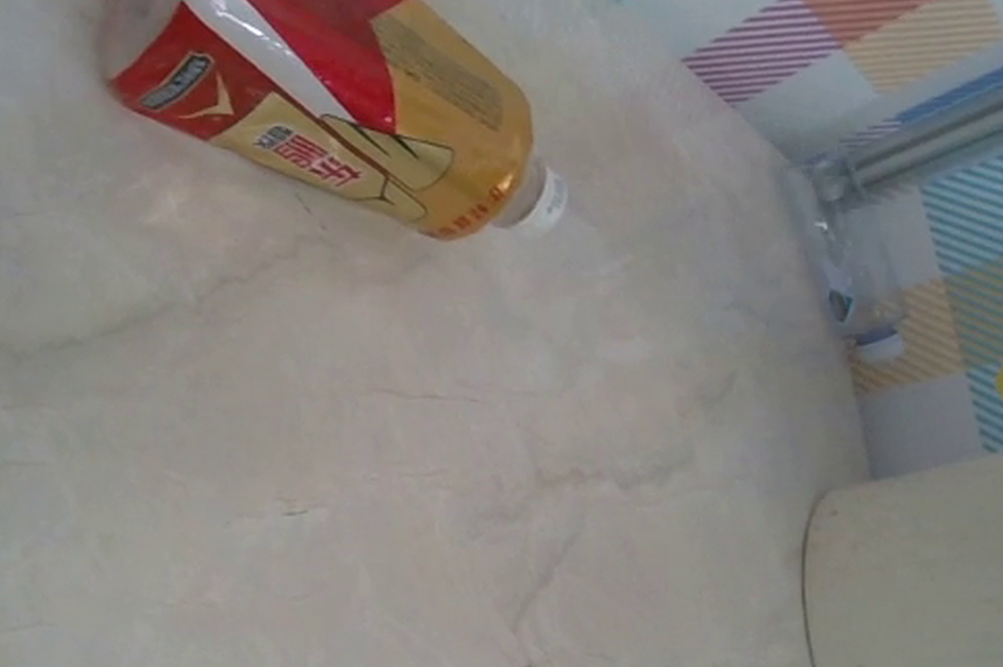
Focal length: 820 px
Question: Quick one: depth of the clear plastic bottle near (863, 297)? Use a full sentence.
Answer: The estimated depth of the clear plastic bottle near (863, 297) from the camera is 73.3 cm.

